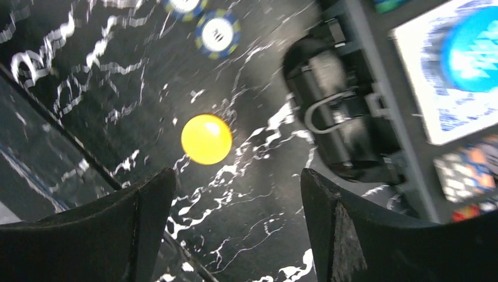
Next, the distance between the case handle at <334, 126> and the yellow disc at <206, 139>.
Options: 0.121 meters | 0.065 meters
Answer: 0.121 meters
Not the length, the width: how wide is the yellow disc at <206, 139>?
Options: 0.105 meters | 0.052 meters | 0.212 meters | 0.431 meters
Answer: 0.052 meters
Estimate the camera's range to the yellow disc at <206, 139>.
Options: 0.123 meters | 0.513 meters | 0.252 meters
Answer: 0.252 meters
